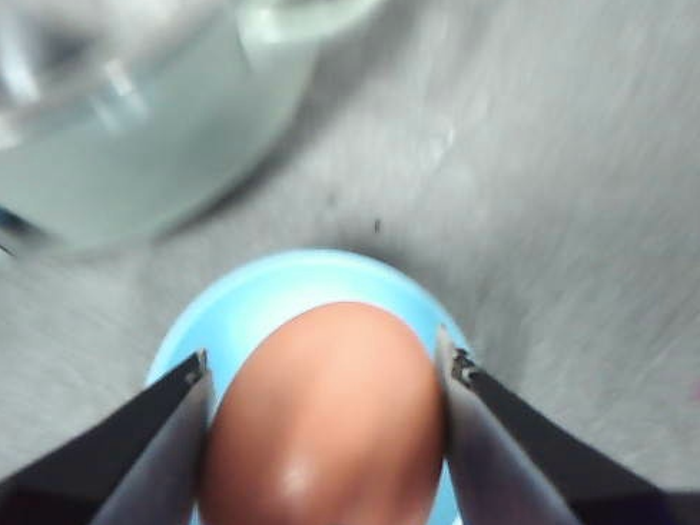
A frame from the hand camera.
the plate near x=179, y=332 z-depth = 23.1 cm
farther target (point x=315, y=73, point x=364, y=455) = point x=315, y=73
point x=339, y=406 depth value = 10.5 cm
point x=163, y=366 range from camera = 23.2 cm
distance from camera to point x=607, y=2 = 32.6 cm
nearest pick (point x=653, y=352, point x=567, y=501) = point x=567, y=501
